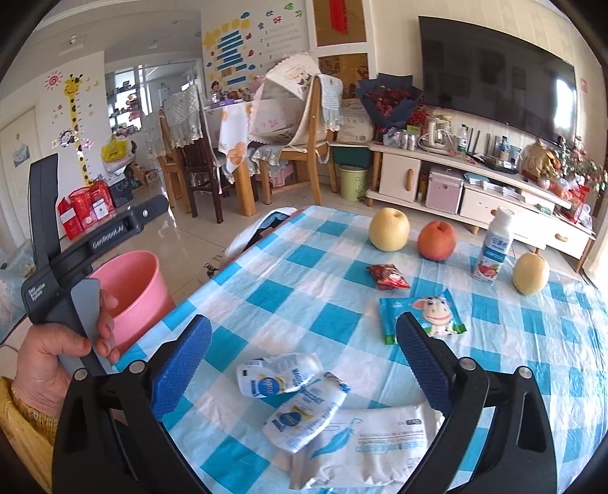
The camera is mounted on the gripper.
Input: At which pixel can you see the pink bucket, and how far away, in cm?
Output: <133, 289>, 41.5 cm
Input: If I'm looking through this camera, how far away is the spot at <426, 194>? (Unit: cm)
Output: Approx. 132.6 cm.
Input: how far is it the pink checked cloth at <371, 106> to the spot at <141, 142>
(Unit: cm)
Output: Pink checked cloth not visible.
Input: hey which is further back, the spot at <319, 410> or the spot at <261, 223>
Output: The spot at <261, 223>.
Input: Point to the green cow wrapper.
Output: <422, 314>
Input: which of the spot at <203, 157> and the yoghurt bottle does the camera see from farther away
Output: The spot at <203, 157>.
